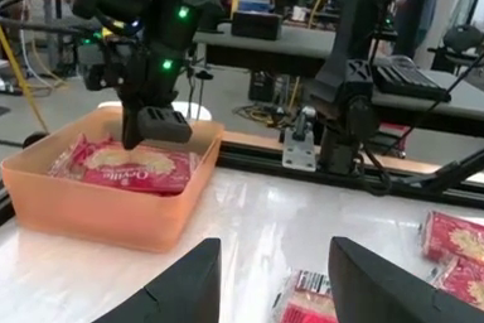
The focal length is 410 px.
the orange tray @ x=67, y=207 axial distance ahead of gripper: 27.1 cm
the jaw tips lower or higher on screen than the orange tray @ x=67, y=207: Lower
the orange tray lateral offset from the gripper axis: Left: 17.8 cm
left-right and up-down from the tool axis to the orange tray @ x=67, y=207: Left: 17.8 cm, down: 9.6 cm
